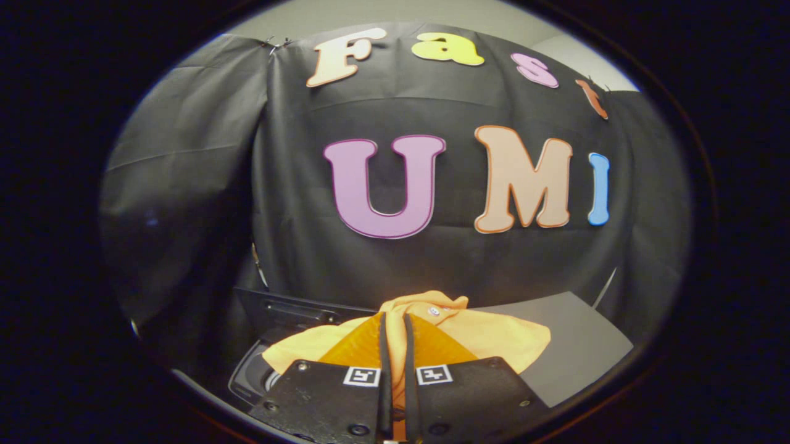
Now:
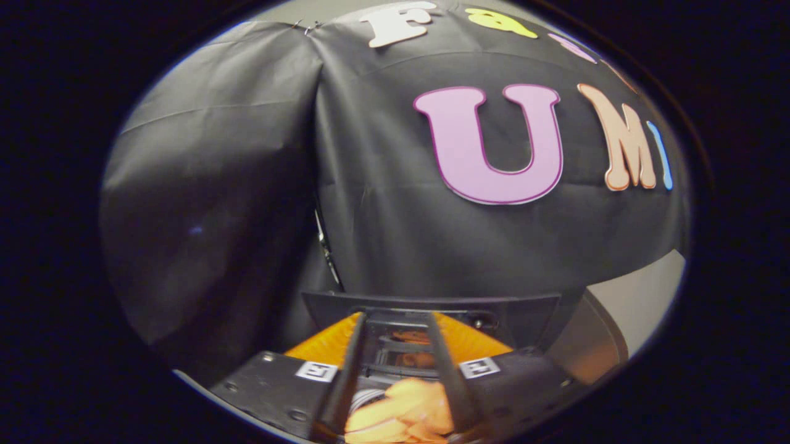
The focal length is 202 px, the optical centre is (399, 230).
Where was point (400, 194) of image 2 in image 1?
[309, 224]
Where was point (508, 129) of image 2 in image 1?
[390, 178]
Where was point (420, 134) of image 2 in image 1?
[327, 176]
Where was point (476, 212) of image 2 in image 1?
[363, 242]
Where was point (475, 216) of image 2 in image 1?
[363, 245]
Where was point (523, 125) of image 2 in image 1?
[403, 175]
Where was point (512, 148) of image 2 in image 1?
[392, 194]
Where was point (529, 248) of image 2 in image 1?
[405, 273]
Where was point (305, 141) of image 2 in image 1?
[243, 176]
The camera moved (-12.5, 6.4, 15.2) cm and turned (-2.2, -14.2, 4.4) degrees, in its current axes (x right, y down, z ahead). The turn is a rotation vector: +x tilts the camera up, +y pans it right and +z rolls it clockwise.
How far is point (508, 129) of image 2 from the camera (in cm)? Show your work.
In image 1: (390, 178)
Lens distortion: too large to triangulate
Depth by eye ≈ 31.5 cm
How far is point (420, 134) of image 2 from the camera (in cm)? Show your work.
In image 1: (327, 176)
Lens distortion: too large to triangulate
Depth by eye ≈ 38.6 cm
